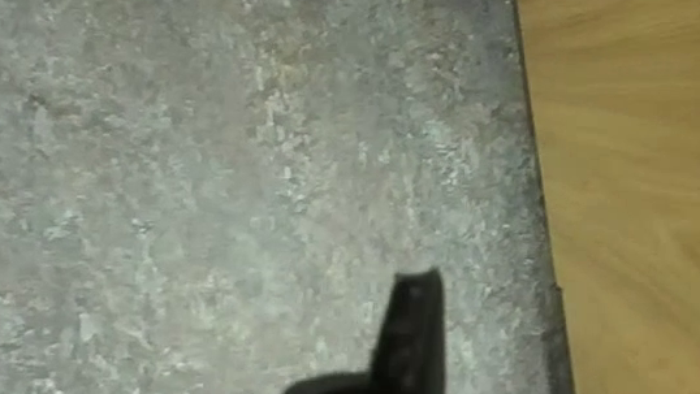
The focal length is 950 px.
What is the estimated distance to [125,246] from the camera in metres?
0.896

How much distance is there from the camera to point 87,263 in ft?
2.938

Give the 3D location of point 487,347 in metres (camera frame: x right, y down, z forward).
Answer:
(0.135, 0.148, 0.929)

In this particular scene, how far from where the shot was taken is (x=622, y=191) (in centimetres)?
56.2

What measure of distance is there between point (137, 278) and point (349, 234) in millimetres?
191

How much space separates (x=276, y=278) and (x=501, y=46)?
0.304 metres

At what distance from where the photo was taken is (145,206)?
2.930 ft

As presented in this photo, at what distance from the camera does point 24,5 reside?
870 mm

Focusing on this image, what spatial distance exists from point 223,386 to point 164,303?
94 mm

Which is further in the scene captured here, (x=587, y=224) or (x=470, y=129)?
(x=470, y=129)

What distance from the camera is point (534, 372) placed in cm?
93.5

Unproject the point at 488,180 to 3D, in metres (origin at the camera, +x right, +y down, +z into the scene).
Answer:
(0.134, -0.016, 0.913)

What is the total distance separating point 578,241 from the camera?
717 mm

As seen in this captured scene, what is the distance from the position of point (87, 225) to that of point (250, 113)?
17.2 cm

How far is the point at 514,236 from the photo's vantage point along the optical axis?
0.921 m

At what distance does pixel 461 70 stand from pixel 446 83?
0.019 metres

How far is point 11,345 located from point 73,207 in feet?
0.437

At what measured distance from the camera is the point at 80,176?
0.887 metres

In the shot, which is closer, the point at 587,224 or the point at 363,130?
the point at 587,224

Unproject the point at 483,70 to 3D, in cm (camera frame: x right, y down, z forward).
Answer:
(12.7, -12.1, 90.1)

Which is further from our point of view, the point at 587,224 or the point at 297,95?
the point at 297,95
